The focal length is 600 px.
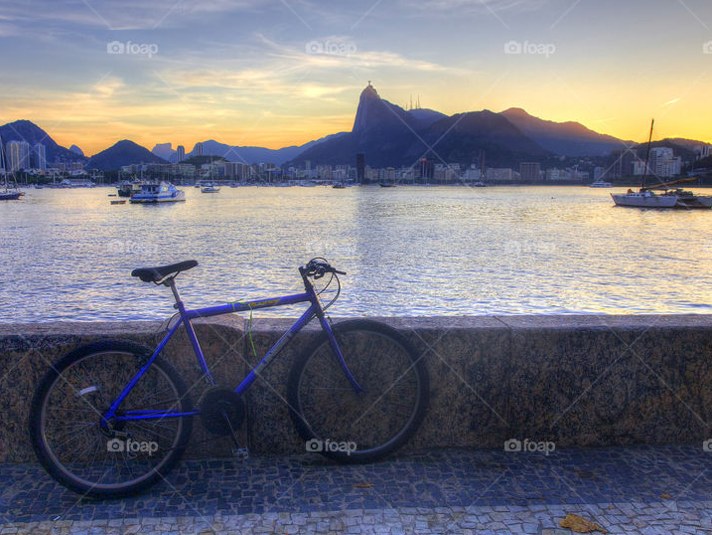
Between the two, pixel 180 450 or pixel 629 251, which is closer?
pixel 180 450

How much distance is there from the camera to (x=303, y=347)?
13.5 ft

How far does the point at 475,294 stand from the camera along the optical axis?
2064cm

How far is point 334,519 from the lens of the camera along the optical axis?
10.9 ft

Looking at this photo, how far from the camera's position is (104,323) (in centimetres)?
417

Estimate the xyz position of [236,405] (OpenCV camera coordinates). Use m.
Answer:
(-0.78, 0.90, 3.84)

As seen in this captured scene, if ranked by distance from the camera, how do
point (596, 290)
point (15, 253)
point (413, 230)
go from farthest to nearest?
1. point (413, 230)
2. point (15, 253)
3. point (596, 290)

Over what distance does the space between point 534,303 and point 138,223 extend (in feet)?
176

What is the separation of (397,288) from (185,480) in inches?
721

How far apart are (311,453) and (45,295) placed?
1887 cm

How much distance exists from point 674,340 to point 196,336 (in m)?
3.32

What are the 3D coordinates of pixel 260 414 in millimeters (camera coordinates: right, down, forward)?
(-663, 1015, 4095)

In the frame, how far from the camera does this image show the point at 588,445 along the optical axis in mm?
4370

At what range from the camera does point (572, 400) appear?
14.2 ft

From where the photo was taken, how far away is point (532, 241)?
44103 mm

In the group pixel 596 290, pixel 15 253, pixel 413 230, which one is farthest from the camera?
pixel 413 230

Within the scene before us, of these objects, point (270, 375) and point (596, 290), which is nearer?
point (270, 375)

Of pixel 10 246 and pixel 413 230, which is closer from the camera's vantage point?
pixel 10 246

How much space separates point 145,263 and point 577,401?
27.7m

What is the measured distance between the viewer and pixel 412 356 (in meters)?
4.11

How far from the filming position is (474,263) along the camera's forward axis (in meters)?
30.2

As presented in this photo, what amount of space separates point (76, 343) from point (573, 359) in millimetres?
3404

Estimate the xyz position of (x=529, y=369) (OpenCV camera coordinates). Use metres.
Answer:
(1.21, 0.71, 4.28)
